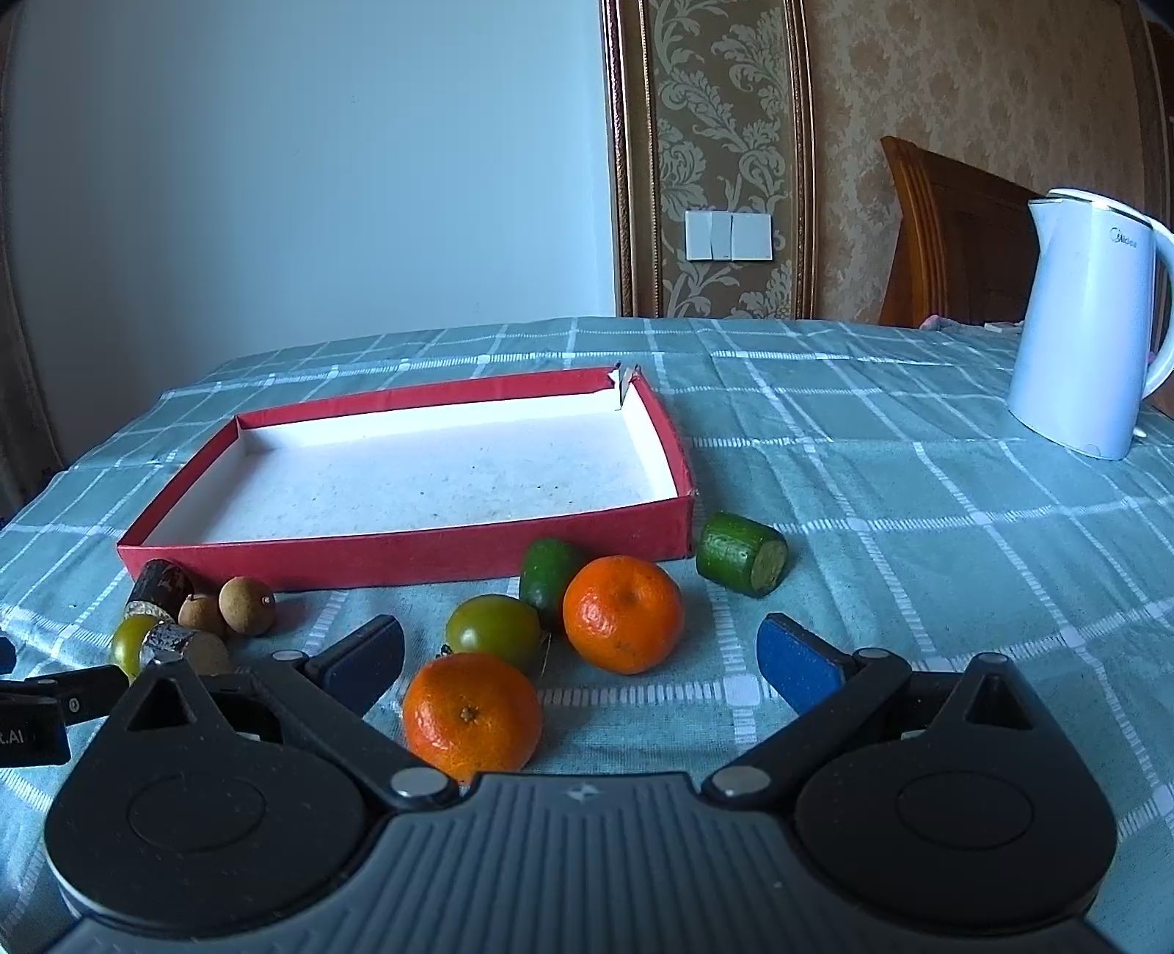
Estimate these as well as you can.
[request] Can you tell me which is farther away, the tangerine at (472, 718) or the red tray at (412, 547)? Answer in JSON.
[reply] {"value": "red tray"}
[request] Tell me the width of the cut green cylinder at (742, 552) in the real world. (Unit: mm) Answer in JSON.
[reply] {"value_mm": 31}
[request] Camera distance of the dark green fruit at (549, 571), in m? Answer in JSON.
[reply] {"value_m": 0.214}
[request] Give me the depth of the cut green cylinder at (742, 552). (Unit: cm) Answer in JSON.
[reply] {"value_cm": 22.0}
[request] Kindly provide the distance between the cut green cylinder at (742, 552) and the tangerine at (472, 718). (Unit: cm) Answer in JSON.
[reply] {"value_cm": 12.9}
